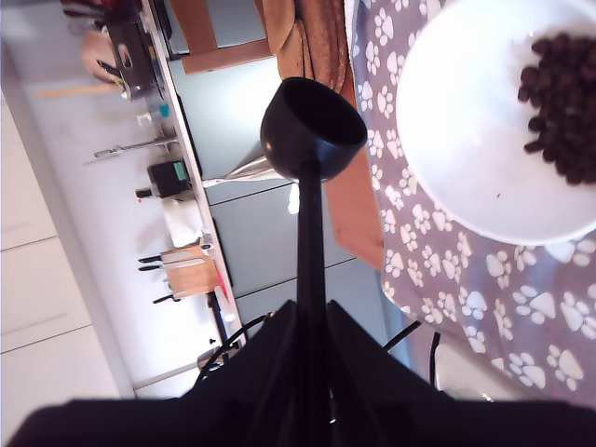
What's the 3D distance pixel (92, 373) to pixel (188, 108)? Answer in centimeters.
My estimate is 159.1 centimeters.
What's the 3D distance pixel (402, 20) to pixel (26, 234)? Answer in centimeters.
My estimate is 229.8 centimeters.
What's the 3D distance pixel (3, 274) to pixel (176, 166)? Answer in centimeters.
My estimate is 102.0 centimeters.
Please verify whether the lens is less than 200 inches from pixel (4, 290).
Yes.
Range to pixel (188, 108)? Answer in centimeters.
Depth: 174.5 centimeters.
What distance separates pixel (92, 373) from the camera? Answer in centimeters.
About 234.2 centimeters.
